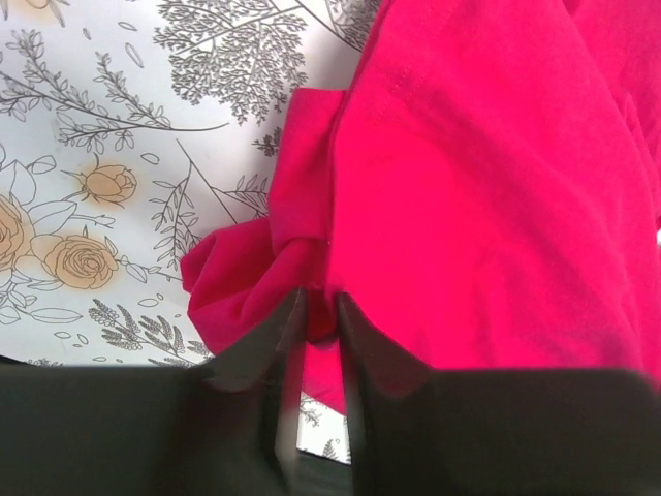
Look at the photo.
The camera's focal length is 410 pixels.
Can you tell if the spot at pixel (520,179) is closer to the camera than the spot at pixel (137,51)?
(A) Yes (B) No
B
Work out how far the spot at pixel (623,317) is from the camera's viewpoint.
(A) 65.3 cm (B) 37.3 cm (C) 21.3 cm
C
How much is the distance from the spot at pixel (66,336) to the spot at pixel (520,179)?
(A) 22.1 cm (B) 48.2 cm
A
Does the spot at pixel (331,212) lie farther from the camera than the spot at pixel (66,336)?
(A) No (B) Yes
A
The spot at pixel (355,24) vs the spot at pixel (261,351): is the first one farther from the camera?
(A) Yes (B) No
A
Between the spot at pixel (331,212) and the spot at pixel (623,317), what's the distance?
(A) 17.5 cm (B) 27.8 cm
A
